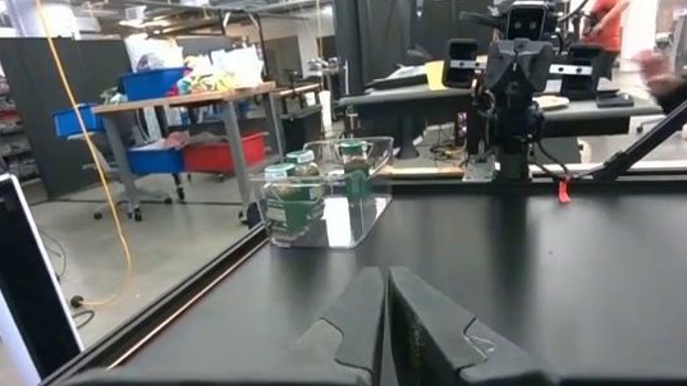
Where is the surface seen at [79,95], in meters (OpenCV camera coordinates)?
(-2.685, -0.994, 4.262)

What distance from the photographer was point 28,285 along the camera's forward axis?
112.8cm

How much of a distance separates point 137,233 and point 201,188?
115.4cm

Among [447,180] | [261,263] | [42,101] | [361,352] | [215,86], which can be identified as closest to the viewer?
[361,352]

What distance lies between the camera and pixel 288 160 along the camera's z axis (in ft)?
2.196

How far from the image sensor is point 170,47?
3.298 m

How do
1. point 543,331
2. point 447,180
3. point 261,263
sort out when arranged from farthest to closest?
point 447,180, point 261,263, point 543,331

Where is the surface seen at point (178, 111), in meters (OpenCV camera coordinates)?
(-1.539, -0.755, 3.910)

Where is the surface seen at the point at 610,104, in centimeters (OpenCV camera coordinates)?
(66.4, -22.0, 102.2)

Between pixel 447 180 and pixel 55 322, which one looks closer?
pixel 447 180

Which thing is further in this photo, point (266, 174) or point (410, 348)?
point (266, 174)

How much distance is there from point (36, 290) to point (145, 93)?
90.12 inches

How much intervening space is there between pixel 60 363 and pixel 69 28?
480.8 cm

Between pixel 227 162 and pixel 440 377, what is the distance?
3331 millimetres

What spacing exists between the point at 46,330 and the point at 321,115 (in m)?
4.020

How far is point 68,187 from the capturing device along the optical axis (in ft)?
14.751

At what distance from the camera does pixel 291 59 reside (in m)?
5.139

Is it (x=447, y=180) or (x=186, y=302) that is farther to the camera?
(x=447, y=180)

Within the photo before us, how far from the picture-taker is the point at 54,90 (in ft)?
13.984

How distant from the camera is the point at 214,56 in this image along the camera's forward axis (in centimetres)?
320.3

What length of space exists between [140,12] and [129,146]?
2344 mm

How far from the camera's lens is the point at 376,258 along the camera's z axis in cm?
53.3

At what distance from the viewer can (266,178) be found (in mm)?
588
